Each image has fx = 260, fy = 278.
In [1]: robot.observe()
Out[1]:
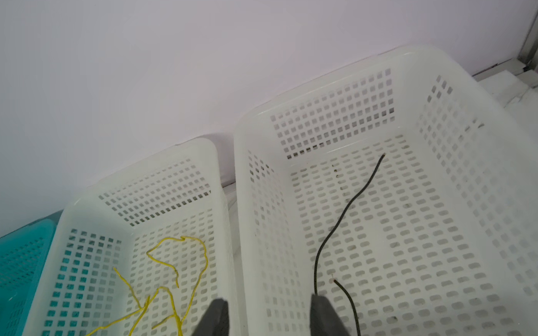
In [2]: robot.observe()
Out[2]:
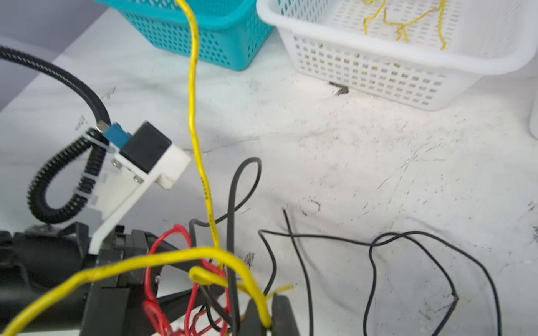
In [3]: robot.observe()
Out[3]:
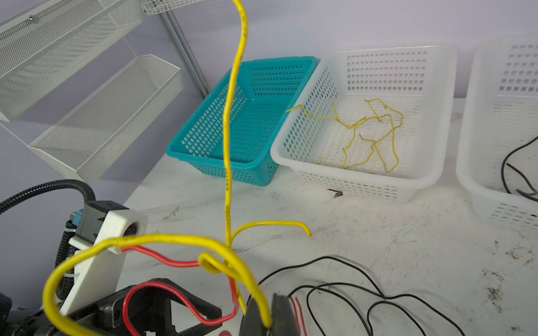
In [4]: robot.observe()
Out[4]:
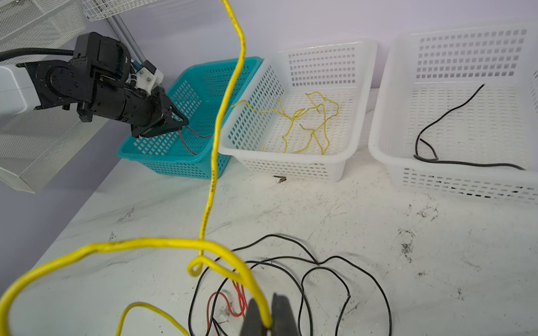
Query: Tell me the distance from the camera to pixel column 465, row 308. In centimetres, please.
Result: around 31.7 cm
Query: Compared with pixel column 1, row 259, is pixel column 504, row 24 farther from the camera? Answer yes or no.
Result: no
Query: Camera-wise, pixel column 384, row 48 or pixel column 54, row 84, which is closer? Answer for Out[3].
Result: pixel column 54, row 84
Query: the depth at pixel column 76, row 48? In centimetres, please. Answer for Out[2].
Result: around 48.9 cm
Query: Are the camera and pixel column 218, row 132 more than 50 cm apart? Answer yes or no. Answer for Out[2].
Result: no
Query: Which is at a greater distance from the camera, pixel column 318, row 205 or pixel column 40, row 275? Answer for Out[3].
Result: pixel column 40, row 275
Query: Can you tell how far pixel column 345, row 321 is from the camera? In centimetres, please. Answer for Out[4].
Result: around 34.5 cm
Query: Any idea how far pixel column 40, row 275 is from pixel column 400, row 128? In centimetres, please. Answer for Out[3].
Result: around 84.2 cm
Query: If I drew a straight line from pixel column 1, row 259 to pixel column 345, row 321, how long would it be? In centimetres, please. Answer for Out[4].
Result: around 73.3 cm
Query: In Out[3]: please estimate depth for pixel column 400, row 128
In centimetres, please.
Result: around 53.4 cm
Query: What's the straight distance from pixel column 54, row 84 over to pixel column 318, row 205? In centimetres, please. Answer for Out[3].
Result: around 51.6 cm
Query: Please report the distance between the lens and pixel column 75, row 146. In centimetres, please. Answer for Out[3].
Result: around 57.4 cm
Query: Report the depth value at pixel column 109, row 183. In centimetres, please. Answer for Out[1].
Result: around 38.6 cm
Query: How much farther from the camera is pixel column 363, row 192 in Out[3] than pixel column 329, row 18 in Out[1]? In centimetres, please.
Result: 15.4 cm
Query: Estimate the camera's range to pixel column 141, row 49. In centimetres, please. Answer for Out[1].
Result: around 26.5 cm
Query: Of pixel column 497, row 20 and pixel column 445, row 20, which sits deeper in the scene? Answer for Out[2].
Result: pixel column 445, row 20
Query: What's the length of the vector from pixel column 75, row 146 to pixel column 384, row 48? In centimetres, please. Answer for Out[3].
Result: around 71.1 cm
